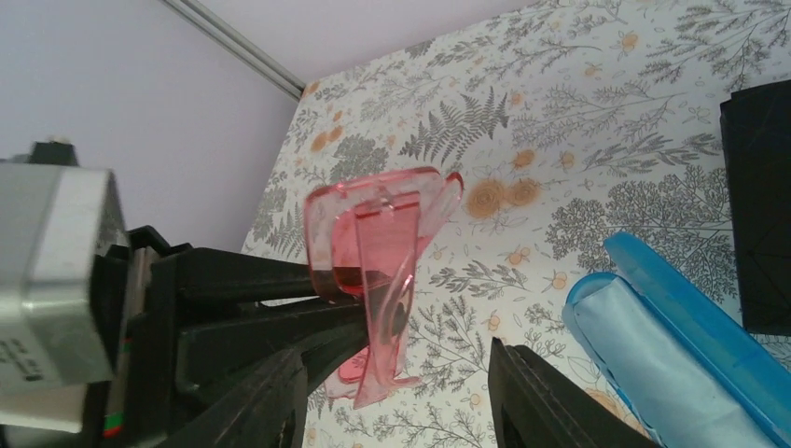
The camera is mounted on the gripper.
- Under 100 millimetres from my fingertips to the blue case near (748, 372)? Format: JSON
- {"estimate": false}
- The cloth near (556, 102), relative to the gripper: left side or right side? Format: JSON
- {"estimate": "right"}
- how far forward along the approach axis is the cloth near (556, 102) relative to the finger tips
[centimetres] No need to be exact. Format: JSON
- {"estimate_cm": 36}
